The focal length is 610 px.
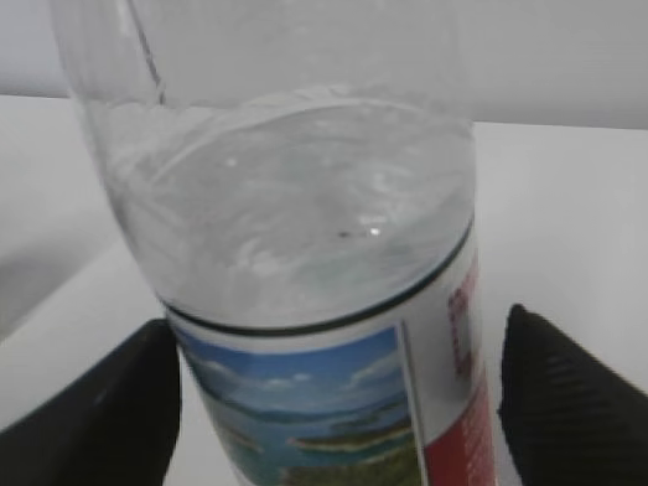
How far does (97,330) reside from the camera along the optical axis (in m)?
0.300

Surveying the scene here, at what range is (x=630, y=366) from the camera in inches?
8.76

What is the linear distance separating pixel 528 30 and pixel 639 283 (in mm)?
175

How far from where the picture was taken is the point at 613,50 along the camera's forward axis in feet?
1.115

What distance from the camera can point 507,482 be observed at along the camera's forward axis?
0.648 feet

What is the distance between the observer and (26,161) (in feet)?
1.582

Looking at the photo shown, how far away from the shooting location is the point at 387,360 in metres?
0.101

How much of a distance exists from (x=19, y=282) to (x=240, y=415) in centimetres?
28.3

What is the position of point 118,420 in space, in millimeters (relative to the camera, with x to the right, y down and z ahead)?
(-30, 26, 90)

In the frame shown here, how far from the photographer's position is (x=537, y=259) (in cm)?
27.9

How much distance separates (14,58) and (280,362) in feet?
1.985

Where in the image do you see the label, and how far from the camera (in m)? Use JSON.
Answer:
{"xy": [321, 446], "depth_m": 0.108}

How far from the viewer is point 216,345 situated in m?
0.101

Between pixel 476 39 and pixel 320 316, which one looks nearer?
pixel 320 316

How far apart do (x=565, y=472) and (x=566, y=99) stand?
0.325m

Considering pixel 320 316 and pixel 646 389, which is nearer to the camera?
pixel 320 316

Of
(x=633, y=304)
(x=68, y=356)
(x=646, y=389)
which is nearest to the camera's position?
(x=646, y=389)

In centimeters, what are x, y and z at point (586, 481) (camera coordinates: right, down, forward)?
(3.7, 3.4, 8.7)
